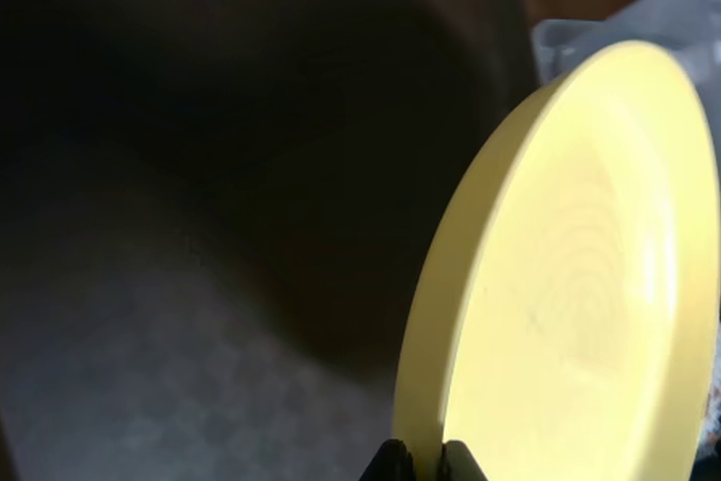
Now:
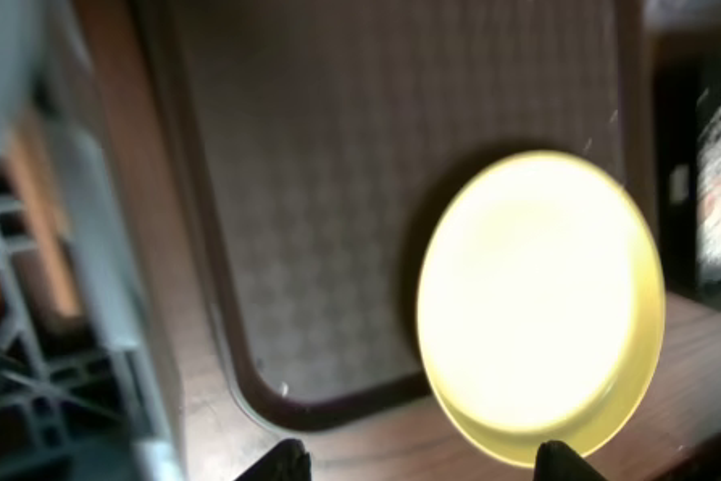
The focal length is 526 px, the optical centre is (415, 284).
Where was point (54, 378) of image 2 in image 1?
out of view
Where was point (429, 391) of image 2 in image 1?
out of view
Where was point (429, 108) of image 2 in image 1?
[347, 399]
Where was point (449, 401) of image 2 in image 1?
out of view
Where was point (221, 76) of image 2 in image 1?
[68, 442]
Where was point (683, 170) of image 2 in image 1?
hidden
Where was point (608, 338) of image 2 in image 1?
out of view
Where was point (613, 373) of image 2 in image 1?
out of view
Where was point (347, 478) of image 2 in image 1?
out of view
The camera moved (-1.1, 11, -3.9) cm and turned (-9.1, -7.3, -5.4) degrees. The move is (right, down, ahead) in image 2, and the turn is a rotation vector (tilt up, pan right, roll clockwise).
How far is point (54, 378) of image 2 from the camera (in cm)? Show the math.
Match in image 1: out of view, so can't triangulate
Estimated depth ≈ 21.4 cm
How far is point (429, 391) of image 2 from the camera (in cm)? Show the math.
Match in image 1: out of view, so can't triangulate
Estimated depth ≈ 31.5 cm
